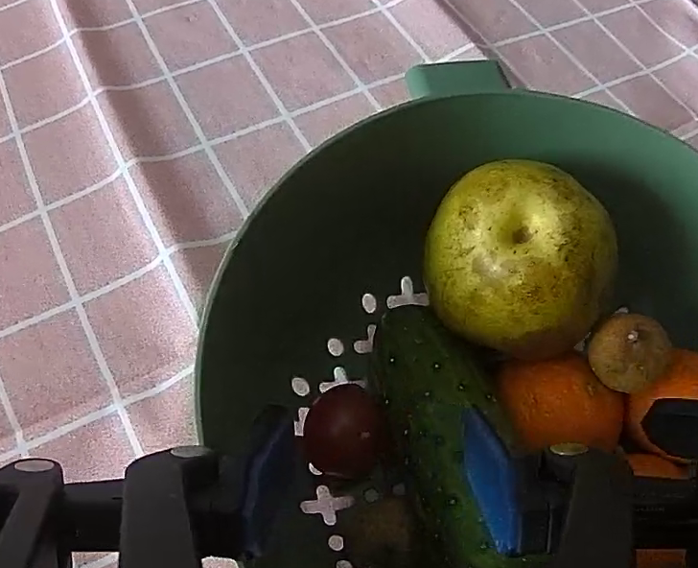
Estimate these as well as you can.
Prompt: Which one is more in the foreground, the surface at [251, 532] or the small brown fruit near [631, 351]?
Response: the surface at [251, 532]

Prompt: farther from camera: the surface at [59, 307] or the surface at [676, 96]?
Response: the surface at [676, 96]

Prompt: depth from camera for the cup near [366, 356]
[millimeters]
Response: no cup in view

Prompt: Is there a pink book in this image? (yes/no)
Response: no

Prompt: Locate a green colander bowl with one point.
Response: [567, 129]

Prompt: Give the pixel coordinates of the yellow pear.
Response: [519, 258]

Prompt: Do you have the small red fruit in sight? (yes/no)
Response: yes

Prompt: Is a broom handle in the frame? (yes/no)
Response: no

